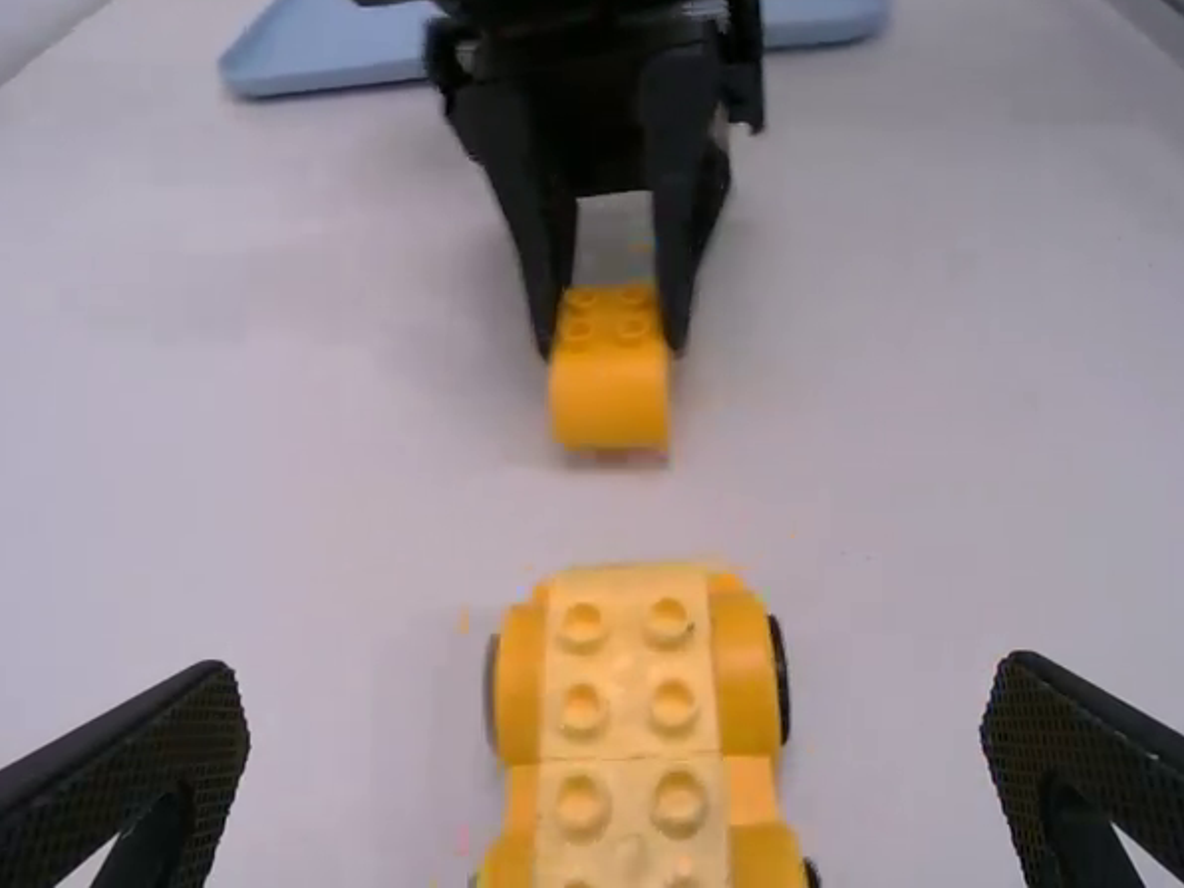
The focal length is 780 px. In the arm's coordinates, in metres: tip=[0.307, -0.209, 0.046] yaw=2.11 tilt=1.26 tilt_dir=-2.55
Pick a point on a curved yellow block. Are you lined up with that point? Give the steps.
Curved yellow block: pixel (740, 620)
Where the gripper would land if it went straight down: (659, 816)
Error right in the image ≈ 0.017 m
Error up in the image ≈ 0.038 m
Image right, in the arm's axes = (cos(yaw), sin(yaw)) = (cos(2.11), sin(2.11)) = (-0.513, 0.858)
Image up, in the arm's axes = (-sin(yaw), cos(yaw)) = (-0.858, -0.513)
Move = error right × image right + error up × image up = 0.017 × (-0.513, 0.858) + 0.038 × (-0.858, -0.513) = (-0.041, -0.005) m
Target = tip + move = (0.307, -0.209) + (-0.041, -0.005) = (0.266, -0.214) m
Distance to move = √((-0.041)² + (-0.005)²) = 0.041 m
Lined up (within 0.02 m)? 0.041 ≥ 0.02, so no
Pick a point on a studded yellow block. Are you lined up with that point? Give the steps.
Studded yellow block: pixel (610, 356)
Where the gripper would land if it went straight down: (659, 816)
Error right in the image ≈ -0.008 m
Error up in the image ≈ 0.123 m
Image right, in the arm's axes = (cos(yaw), sin(yaw)) = (cos(2.11), sin(2.11)) = (-0.513, 0.858)
Image up, in the arm's axes = (-sin(yaw), cos(yaw)) = (-0.858, -0.513)
Move = error right × image right + error up × image up = -0.008 × (-0.513, 0.858) + 0.123 × (-0.858, -0.513) = (-0.101, -0.070) m
Target = tip + move = (0.307, -0.209) + (-0.101, -0.070) = (0.206, -0.279) m
Distance to move = √((-0.101)² + (-0.070)²) = 0.123 m
Lined up (within 0.02 m)? 0.123 ≥ 0.02, so no
